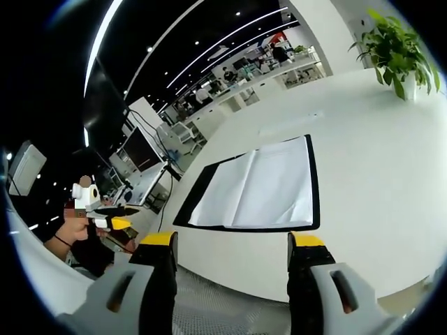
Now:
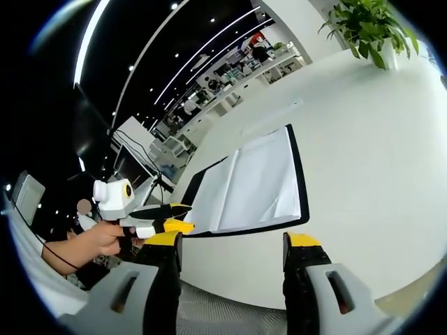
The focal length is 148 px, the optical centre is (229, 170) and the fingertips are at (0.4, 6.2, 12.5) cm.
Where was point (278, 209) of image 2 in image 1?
[294, 214]
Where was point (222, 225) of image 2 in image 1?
[236, 222]
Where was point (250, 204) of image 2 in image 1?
[266, 205]
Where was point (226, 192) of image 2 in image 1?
[242, 190]
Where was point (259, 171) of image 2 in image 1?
[277, 175]
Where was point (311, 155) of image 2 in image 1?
[326, 168]
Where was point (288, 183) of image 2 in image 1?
[305, 191]
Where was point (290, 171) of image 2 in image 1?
[307, 180]
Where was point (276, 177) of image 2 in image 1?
[294, 184]
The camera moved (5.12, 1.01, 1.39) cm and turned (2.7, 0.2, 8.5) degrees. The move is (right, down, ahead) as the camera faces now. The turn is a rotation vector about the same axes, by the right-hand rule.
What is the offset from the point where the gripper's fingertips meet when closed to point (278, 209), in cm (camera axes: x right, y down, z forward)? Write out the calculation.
In image 1: (294, 214)
Lens distortion: too large to triangulate
Depth by eye: about 24.1 cm
Right of the camera: about 8.5 cm
Down from the camera: about 6.7 cm
Offset = (right, down, depth) - fingertips = (8.5, 6.7, 24.1) - (0.4, 6.2, 12.5) = (8.1, 0.5, 11.6) cm
If I closed now, would that point be between the fingertips? no
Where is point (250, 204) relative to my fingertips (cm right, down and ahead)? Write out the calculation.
In image 1: (266, 205)
Lens distortion: too large to triangulate
Depth by eye: about 30.1 cm
Right of the camera: about 4.4 cm
Down from the camera: about 7.0 cm
Offset = (right, down, depth) - fingertips = (4.4, 7.0, 30.1) - (0.4, 6.2, 12.5) = (4.0, 0.8, 17.6) cm
If I closed now, would that point be between the fingertips? no
